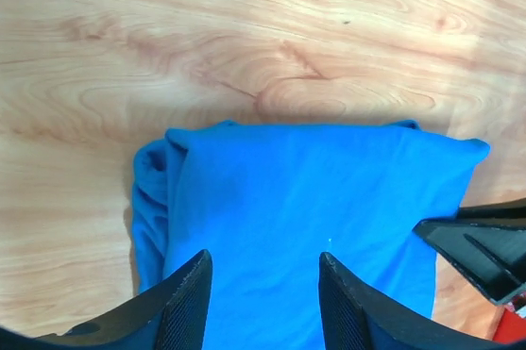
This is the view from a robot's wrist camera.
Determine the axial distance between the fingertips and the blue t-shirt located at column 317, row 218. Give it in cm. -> Something like 5.6 centimeters.
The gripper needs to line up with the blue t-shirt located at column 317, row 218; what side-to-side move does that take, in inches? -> Approximately 1.2 inches right.
